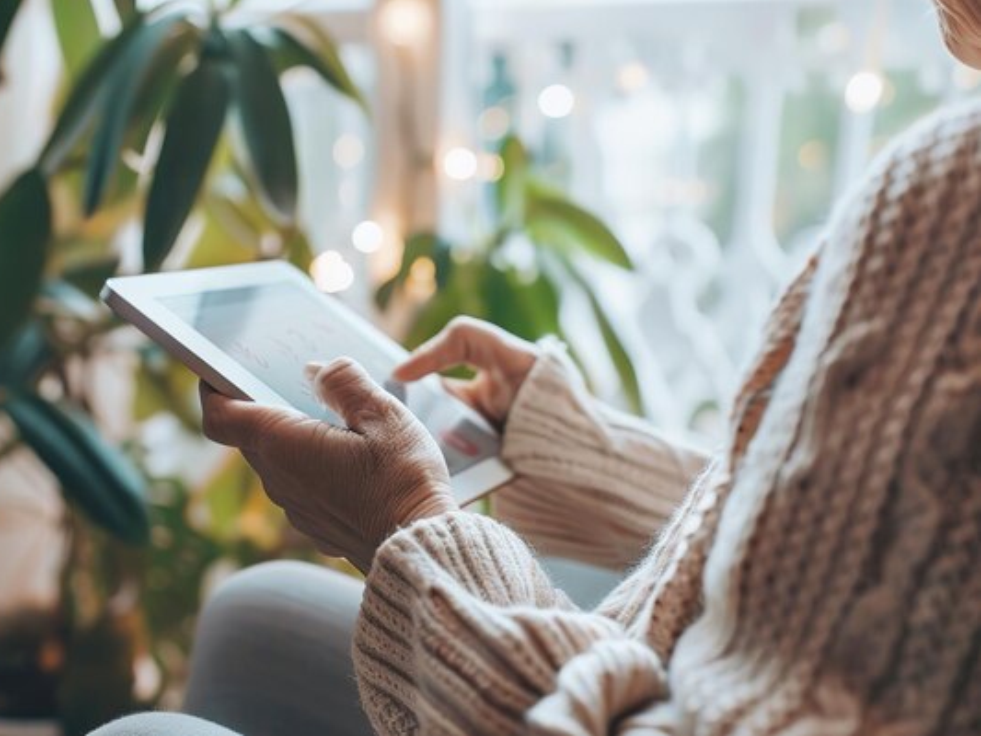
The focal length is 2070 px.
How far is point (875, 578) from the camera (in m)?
0.759
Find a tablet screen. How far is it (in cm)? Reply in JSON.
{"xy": [321, 339], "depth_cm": 105.6}
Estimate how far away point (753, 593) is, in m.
0.777
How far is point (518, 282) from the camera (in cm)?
149.1
